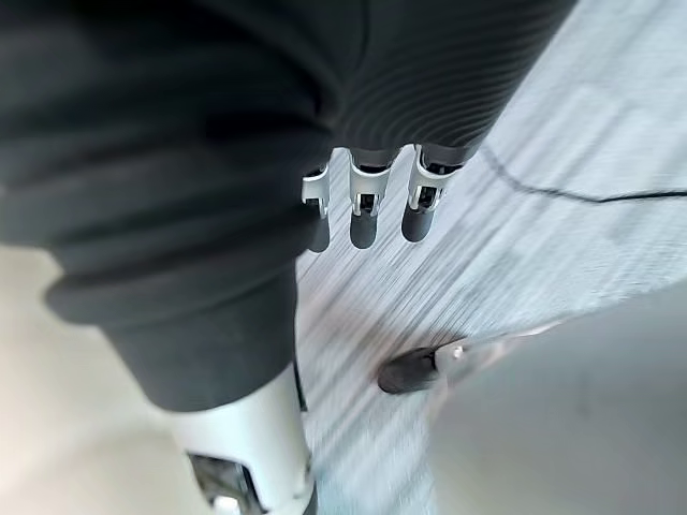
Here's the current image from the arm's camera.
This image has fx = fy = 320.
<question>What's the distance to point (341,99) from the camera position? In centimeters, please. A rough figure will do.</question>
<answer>6 centimeters</answer>
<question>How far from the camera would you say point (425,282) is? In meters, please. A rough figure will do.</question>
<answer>0.57 meters</answer>
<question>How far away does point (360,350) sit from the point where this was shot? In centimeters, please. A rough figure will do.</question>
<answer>57 centimeters</answer>
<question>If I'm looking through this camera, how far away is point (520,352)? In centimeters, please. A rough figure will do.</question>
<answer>18 centimeters</answer>
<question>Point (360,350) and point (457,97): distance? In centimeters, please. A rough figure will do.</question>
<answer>53 centimeters</answer>
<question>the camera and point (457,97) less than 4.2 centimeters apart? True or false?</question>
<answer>false</answer>
